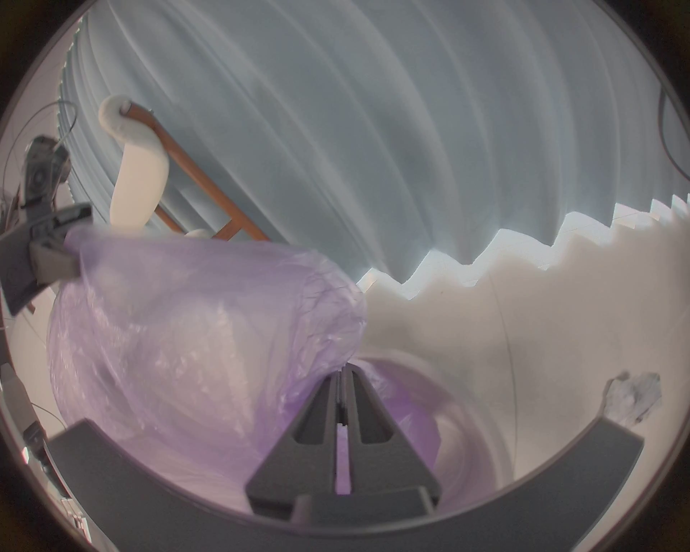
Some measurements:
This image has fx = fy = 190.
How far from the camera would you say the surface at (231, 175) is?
337 mm.

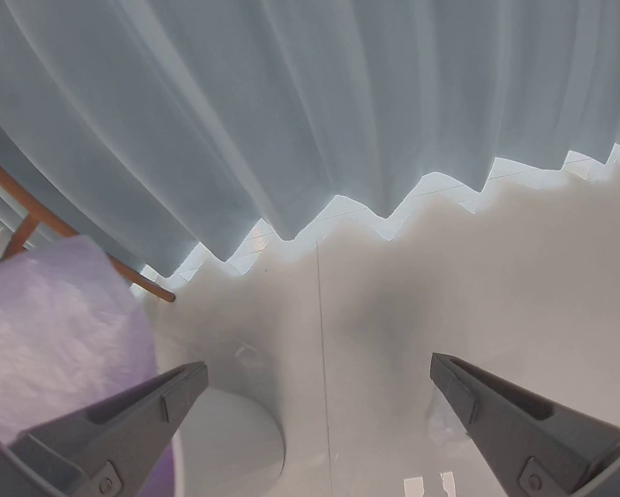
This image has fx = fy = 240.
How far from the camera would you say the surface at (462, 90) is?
290 mm.

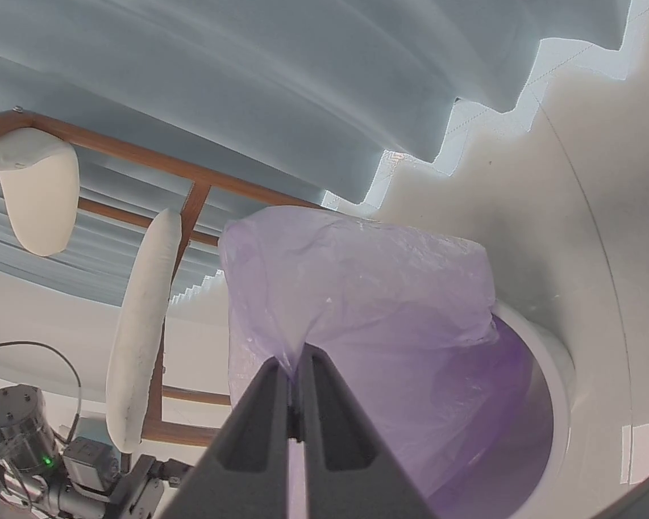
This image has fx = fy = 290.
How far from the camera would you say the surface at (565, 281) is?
337 mm.

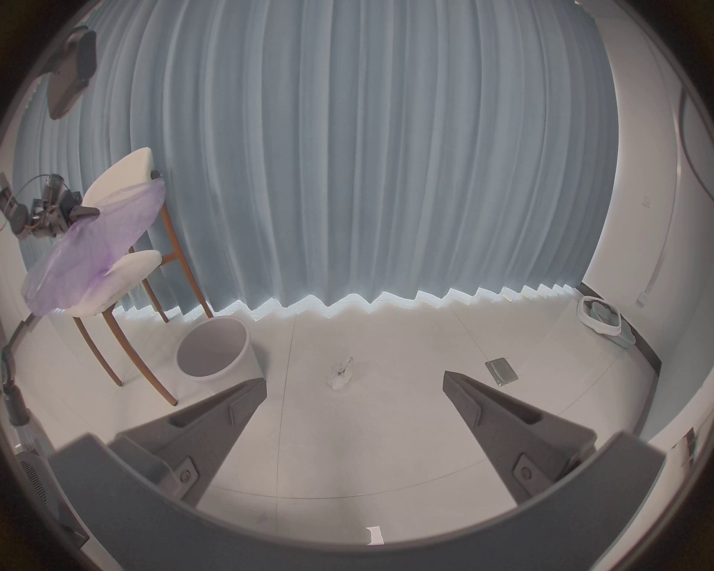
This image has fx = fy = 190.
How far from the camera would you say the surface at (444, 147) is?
572 mm.

